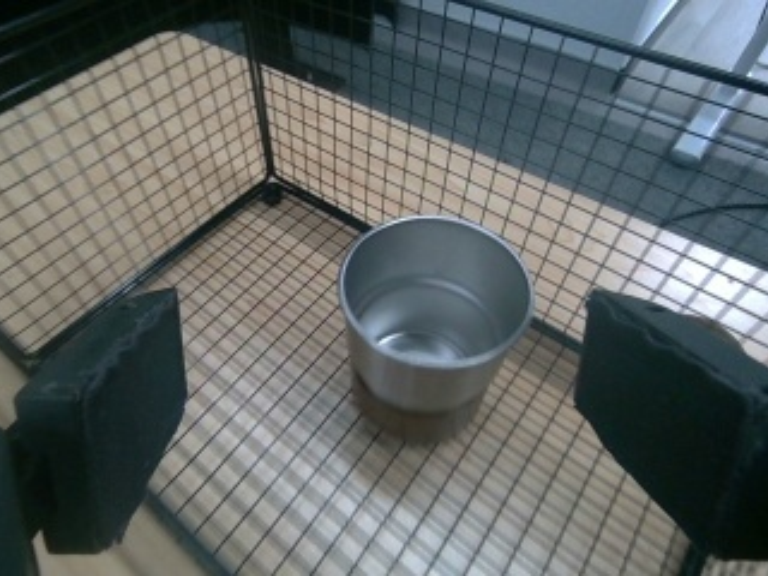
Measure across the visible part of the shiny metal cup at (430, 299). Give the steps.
Physical size ≈ 8.8 cm
Opposite edges: (370, 389), (480, 226)
Size in pixels = √((480 − 370)² + (389 − 226)²) = 197 px
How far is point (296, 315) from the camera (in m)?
0.313
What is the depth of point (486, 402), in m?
0.273
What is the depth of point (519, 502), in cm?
24.0
